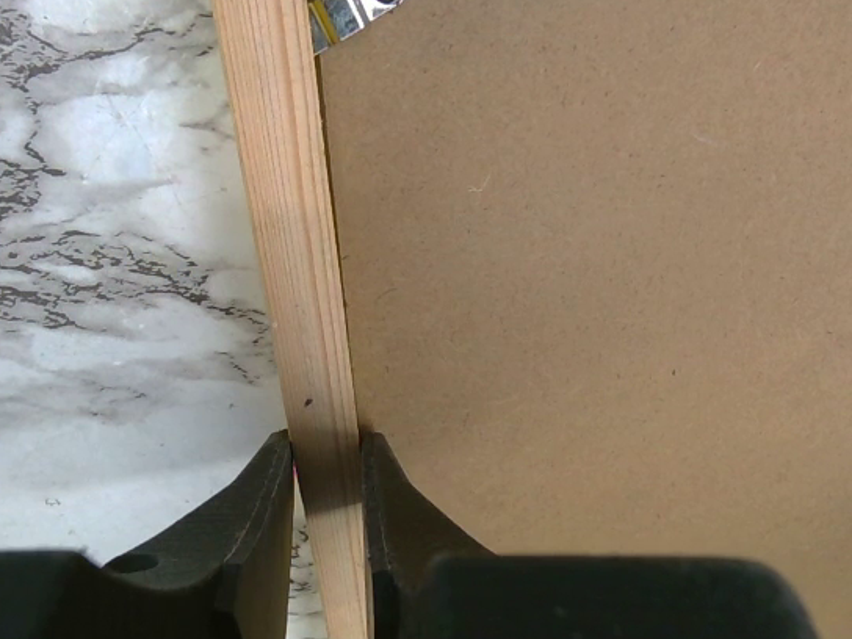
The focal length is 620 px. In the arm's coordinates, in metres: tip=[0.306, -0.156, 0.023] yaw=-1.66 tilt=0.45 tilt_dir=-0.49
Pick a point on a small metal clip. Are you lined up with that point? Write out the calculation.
Small metal clip: pixel (340, 13)
Where the gripper would land: (329, 447)
Offset right in the picture ≈ 0.004 m
Offset up in the picture ≈ 0.092 m
Picture right, in the arm's axes = (cos(yaw), sin(yaw)) = (cos(-1.66), sin(-1.66)) = (-0.089, -0.996)
Picture up, in the arm's axes = (-sin(yaw), cos(yaw)) = (0.996, -0.089)
Move = offset right × picture right + offset up × picture up = 0.004 × (-0.089, -0.996) + 0.092 × (0.996, -0.089) = (0.091, -0.012) m
Target = tip + move = (0.306, -0.156) + (0.091, -0.012) = (0.397, -0.168) m
Distance to move = √(0.091² + (-0.012)²) = 0.092 m
Lined up (within 0.02 m)? 0.092 ≥ 0.02, so no
